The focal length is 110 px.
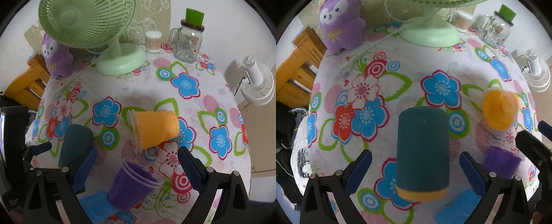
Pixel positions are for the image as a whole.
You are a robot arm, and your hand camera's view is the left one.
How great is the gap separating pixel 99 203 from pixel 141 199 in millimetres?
72

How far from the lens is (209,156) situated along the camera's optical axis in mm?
183

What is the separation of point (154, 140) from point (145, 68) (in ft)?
0.74

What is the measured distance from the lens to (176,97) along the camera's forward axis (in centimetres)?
24.5

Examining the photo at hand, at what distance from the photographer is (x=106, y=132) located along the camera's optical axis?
0.748 ft

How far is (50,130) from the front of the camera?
0.800ft

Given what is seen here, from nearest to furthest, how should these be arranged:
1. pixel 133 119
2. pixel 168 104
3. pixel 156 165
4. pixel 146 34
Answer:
pixel 133 119, pixel 156 165, pixel 168 104, pixel 146 34

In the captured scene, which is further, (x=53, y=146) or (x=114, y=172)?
(x=53, y=146)

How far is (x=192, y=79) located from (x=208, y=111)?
4.12 inches

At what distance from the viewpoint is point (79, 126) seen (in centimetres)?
19.2

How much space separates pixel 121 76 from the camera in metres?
0.29

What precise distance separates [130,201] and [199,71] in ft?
1.26

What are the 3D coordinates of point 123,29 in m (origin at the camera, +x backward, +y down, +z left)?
(-0.150, -0.170, 0.027)

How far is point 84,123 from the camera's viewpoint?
0.795ft

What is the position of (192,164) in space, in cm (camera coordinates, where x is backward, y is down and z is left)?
(-7.7, 4.1, -4.9)

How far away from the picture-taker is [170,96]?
248mm

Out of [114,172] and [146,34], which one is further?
[146,34]

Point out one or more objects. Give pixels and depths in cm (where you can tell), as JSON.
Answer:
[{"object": "purple plush toy", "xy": [57, 55], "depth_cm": 24.1}, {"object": "purple cup", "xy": [132, 185], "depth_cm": 12.5}, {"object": "orange cup", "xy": [155, 129], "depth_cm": 15.9}, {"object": "blue cup", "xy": [96, 205], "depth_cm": 12.4}, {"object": "green desk fan", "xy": [89, 26]}, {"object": "white fan", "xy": [257, 82]}]
